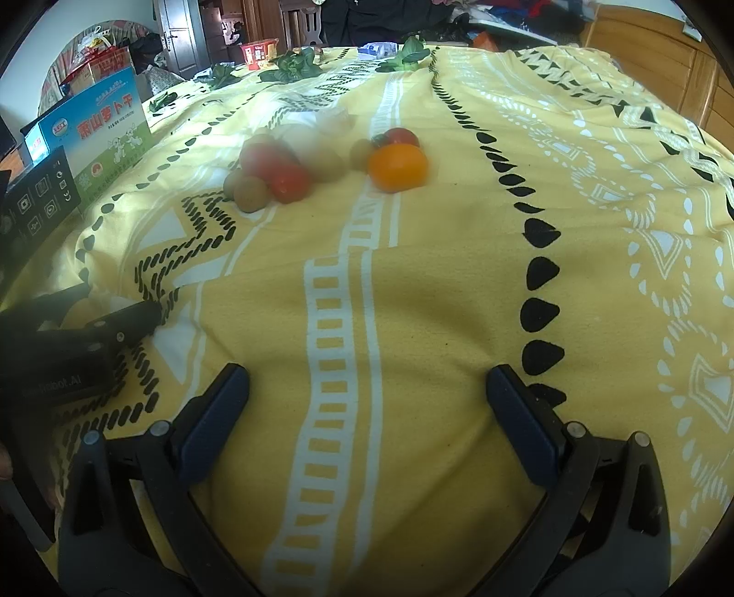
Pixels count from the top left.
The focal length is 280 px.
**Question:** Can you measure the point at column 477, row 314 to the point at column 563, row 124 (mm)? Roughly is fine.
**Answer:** 340 millimeters.

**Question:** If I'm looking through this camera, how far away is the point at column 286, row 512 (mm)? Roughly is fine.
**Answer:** 69 millimeters.

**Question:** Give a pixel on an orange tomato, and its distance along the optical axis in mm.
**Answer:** column 397, row 166, 154 millimeters

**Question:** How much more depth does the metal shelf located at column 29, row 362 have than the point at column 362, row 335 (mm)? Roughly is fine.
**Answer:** Not in view.

